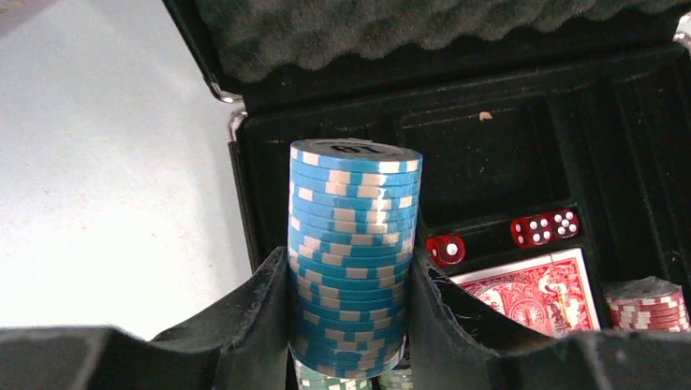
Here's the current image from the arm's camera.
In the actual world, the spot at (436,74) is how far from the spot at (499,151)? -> 6.9 cm
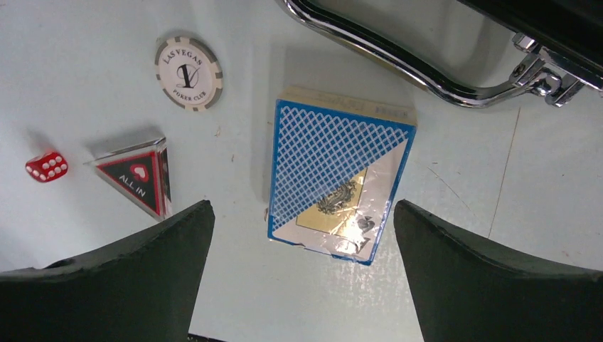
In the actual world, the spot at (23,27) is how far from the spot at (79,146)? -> 7.7 cm
